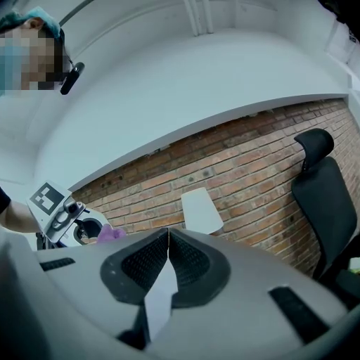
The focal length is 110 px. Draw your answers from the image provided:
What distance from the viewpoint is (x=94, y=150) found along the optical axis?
1.919 ft

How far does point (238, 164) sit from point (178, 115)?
1.324 feet

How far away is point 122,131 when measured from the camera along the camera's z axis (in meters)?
0.55

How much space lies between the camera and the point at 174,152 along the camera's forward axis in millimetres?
614

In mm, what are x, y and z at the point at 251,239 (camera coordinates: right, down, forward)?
(370, 301, 461)

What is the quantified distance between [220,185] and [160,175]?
1.095ft

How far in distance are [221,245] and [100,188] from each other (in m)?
0.90

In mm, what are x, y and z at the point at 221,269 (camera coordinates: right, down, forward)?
(23, 47, 46)

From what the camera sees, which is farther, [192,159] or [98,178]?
[98,178]

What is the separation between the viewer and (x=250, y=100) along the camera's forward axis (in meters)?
0.43

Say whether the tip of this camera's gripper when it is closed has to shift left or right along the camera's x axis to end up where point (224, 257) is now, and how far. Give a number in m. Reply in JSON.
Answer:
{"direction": "right", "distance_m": 0.047}

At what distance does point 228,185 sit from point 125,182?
62.7 cm

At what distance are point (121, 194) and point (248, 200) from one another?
75.1 cm

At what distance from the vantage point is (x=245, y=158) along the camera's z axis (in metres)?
0.53

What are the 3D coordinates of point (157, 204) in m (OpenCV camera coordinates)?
(-0.129, 0.140, 0.590)

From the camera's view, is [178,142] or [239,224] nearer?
[239,224]

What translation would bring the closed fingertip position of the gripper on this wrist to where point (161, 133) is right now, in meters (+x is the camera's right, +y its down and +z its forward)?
(-0.069, -0.278, 0.385)

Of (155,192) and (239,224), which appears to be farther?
(155,192)

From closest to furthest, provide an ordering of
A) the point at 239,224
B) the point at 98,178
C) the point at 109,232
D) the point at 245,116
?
the point at 109,232 → the point at 239,224 → the point at 245,116 → the point at 98,178

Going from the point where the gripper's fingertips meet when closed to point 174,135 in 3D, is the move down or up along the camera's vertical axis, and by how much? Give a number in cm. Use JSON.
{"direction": "up", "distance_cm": 27.7}

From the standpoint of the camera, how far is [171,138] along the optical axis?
537 mm

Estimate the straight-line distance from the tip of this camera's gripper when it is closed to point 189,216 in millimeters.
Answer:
325

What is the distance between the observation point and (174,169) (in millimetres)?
600

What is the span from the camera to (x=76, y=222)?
0.14 m

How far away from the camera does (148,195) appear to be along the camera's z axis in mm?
608

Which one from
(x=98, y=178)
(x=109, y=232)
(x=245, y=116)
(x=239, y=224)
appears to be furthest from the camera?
(x=98, y=178)

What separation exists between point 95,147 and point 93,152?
0.04 m
